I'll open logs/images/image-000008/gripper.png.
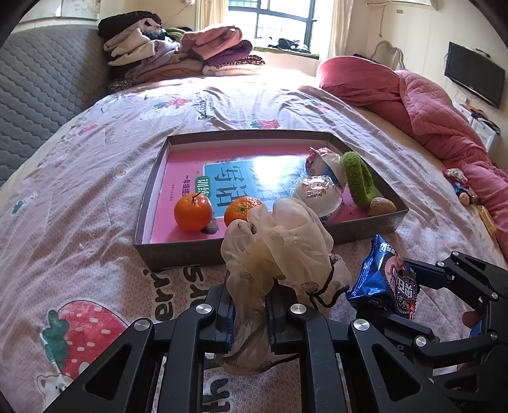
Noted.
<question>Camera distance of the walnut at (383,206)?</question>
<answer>202 mm</answer>
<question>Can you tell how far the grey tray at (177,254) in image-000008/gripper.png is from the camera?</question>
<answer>157 mm</answer>
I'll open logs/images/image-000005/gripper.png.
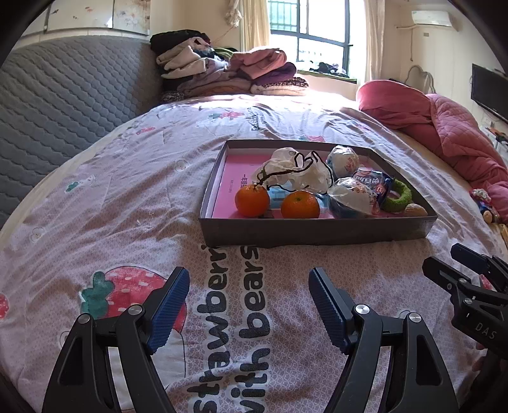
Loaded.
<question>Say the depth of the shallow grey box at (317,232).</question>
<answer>181 mm</answer>
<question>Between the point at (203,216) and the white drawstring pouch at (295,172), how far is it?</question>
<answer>99 mm</answer>
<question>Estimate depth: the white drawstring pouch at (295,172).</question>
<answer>179 mm</answer>
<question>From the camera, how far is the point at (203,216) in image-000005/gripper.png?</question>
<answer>190 mm</answer>
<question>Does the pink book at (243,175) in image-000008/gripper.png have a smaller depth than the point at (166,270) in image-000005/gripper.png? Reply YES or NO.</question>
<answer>NO</answer>
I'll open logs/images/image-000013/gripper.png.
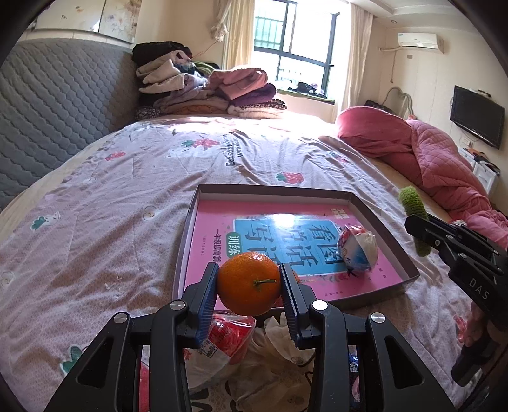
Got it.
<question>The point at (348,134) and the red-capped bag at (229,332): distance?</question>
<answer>938 mm</answer>
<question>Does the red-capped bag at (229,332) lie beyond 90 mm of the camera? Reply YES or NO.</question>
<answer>YES</answer>
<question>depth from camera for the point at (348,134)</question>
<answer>780 mm</answer>
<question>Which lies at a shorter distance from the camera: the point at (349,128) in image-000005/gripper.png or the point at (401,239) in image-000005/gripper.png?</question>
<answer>the point at (401,239) in image-000005/gripper.png</answer>
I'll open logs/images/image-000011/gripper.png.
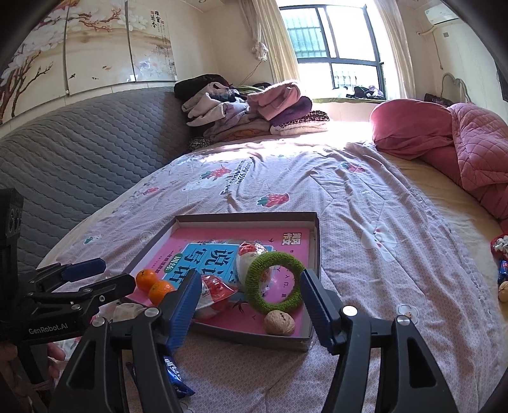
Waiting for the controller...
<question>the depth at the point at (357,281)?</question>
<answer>219 mm</answer>
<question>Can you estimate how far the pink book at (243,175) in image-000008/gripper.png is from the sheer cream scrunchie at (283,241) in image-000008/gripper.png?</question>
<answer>197 mm</answer>
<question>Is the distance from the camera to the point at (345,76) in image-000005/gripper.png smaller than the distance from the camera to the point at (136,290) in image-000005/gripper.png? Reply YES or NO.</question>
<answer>NO</answer>
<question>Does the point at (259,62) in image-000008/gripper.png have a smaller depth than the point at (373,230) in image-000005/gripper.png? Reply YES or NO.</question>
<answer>NO</answer>
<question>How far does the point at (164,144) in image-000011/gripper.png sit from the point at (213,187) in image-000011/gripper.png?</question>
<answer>811 mm</answer>
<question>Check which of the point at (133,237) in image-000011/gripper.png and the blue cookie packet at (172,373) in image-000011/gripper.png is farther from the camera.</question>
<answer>the point at (133,237) in image-000011/gripper.png</answer>
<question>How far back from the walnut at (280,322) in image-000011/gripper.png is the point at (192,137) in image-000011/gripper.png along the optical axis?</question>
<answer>1179 mm</answer>
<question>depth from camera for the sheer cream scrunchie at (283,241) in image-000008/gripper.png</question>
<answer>90 mm</answer>
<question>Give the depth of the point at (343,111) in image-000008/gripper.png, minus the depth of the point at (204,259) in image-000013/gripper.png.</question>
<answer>344 mm</answer>
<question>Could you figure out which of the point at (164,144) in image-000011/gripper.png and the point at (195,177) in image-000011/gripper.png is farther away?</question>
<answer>the point at (164,144) in image-000011/gripper.png</answer>
